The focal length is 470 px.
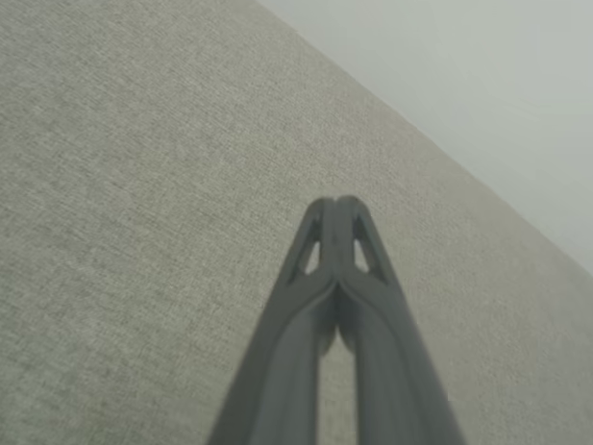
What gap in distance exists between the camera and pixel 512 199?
71.4 centimetres

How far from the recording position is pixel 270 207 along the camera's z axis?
26.1cm

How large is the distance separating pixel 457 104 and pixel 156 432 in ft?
1.893

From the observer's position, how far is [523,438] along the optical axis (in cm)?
28.1

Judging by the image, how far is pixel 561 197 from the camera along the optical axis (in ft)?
2.276

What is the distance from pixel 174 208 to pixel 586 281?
1.545 feet

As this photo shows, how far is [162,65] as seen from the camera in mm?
275

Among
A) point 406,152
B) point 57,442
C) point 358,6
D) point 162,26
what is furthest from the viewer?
point 358,6

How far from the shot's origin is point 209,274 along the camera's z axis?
217mm

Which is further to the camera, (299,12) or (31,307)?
(299,12)

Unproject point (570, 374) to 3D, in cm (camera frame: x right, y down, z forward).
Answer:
(21.2, 11.9, 35.3)

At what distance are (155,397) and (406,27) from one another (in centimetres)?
53.4

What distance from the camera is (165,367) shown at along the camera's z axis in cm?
18.7

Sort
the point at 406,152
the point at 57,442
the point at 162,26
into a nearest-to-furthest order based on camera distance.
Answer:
1. the point at 57,442
2. the point at 162,26
3. the point at 406,152

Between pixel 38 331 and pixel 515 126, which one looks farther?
pixel 515 126

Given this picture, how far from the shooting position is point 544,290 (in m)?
0.408

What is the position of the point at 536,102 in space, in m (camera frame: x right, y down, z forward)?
(0.327, -0.164, 0.599)

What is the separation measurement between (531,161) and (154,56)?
0.579 metres

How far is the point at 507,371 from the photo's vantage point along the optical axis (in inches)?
12.06

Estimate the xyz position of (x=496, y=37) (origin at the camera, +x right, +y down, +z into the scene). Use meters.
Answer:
(0.252, -0.236, 0.554)

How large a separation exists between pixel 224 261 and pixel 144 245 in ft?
0.119

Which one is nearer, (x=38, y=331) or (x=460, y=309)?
(x=38, y=331)

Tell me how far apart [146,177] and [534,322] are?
30.9 cm
